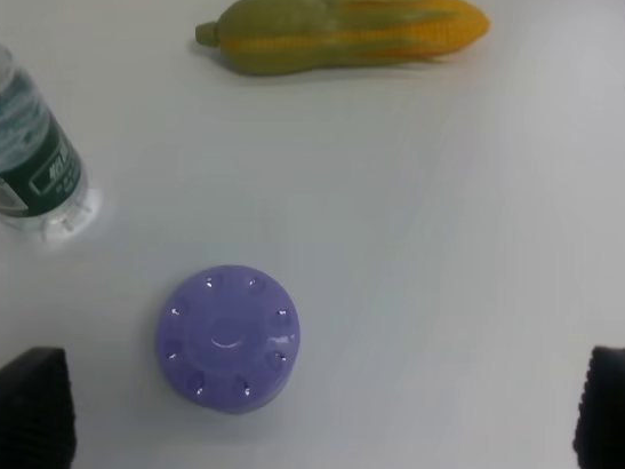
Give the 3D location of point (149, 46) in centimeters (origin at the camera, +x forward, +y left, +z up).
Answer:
(49.0, 11.6, 13.4)

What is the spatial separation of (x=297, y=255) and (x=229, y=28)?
156 millimetres

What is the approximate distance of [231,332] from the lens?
35.3 cm

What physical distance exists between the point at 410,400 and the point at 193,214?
6.88 inches

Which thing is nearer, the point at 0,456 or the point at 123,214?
the point at 0,456

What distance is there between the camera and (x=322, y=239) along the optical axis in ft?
1.41

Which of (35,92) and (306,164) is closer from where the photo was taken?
(35,92)

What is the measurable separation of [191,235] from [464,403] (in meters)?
0.19

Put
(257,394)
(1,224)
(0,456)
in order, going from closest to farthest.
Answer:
(0,456)
(257,394)
(1,224)

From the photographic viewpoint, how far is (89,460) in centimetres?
37.8

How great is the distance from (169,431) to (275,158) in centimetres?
18.2

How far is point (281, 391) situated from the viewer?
1.282ft

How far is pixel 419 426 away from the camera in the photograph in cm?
38.3

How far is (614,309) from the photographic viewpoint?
1.338 ft

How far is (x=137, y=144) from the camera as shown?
457 millimetres

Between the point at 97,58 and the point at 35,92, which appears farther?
the point at 97,58

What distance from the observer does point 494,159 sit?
1.477ft

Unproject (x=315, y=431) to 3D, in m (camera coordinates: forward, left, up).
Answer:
(0.382, -0.002, -0.109)

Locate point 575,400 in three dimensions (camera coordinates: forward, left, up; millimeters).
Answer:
(387, -146, -92)

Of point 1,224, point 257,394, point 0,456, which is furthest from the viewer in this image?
point 1,224

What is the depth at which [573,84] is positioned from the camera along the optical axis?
47.4 centimetres

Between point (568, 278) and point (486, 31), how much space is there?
171 mm

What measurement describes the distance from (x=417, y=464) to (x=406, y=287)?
0.329 ft
